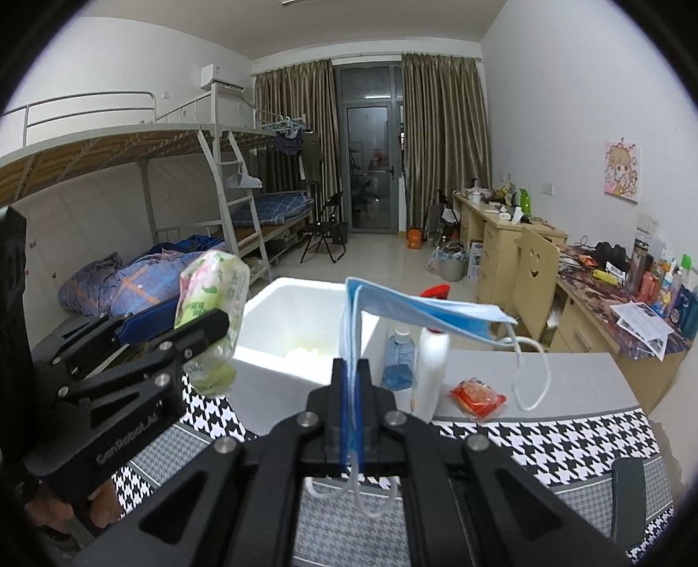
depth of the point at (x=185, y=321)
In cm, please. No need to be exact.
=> 14 cm
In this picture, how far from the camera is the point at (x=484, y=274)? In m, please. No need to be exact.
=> 1.85 m
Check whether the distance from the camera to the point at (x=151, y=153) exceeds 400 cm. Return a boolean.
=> false
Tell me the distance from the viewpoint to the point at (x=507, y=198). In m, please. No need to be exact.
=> 2.19 m
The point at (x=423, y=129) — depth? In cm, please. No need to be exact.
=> 294 cm
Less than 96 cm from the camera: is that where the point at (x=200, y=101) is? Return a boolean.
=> false
